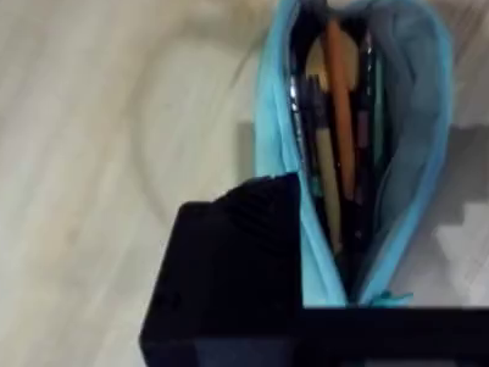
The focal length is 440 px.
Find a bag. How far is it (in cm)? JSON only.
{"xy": [407, 29], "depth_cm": 25.6}
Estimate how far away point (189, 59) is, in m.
0.316
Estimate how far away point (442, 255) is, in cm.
33.6
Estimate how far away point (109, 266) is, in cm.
33.6
